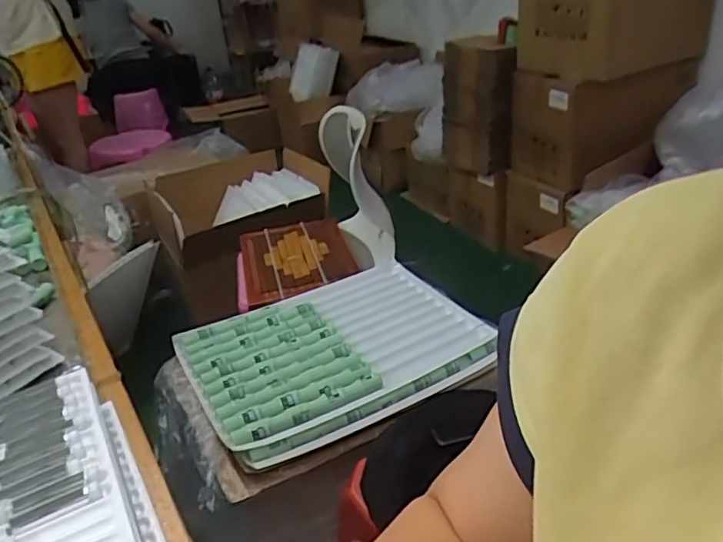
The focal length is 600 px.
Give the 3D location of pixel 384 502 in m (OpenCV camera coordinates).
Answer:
(0.028, 0.278, 0.727)

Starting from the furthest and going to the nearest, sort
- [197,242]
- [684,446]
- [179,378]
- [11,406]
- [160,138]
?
1. [160,138]
2. [197,242]
3. [179,378]
4. [11,406]
5. [684,446]

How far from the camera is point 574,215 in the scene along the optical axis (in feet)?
5.706

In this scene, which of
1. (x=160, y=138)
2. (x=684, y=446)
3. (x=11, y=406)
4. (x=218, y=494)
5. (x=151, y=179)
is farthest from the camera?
(x=160, y=138)

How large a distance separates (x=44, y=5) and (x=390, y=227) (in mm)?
1600

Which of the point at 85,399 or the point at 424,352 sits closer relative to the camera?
the point at 85,399

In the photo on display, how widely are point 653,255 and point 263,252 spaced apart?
1230 mm

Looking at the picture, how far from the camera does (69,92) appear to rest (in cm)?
249.6

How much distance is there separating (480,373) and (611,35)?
1184 mm

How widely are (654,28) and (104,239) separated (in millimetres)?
1696

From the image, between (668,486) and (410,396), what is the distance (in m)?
0.697

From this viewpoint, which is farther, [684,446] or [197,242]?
[197,242]

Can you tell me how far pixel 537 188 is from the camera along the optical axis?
221.1cm

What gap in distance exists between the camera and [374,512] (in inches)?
28.46

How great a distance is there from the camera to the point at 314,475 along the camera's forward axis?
2.831 feet

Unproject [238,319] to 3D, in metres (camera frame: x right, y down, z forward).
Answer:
(-0.212, 0.084, 1.045)

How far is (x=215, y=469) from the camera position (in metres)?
0.840

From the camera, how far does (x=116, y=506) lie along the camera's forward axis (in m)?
0.435

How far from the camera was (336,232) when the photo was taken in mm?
1538

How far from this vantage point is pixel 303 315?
41.70 inches

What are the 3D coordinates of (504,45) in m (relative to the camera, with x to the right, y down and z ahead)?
(0.486, -0.762, 2.049)

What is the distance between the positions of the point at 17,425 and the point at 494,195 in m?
1.970

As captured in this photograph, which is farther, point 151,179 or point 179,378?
point 151,179
